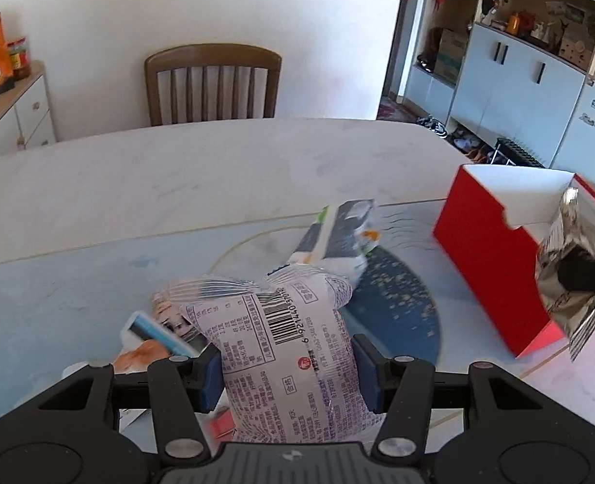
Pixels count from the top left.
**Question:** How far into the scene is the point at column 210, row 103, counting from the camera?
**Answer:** The camera is 46.8 in from the point at column 210, row 103.

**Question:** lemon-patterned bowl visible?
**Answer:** No.

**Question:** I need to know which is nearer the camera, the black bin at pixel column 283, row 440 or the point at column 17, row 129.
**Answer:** I can't see the black bin here.

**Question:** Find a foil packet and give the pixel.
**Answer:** column 548, row 280

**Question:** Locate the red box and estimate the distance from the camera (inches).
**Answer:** column 488, row 266, 14.4 in

